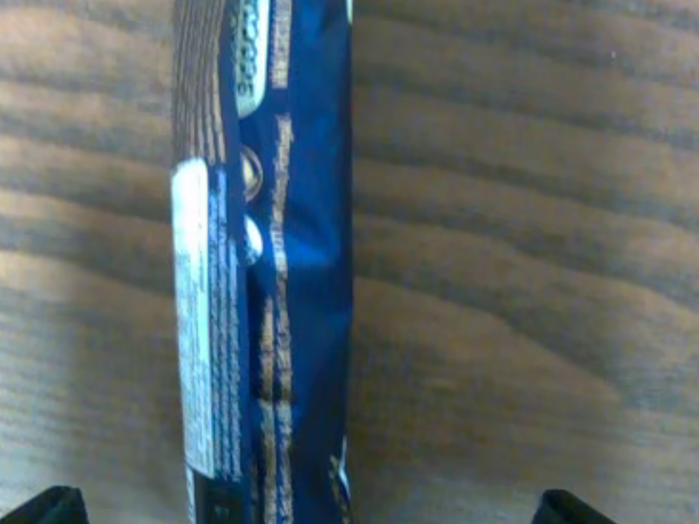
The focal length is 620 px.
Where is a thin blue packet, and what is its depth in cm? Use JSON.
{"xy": [263, 16], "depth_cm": 7.9}
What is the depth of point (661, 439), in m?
0.108
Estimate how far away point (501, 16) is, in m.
0.106
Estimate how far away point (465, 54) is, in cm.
10.7
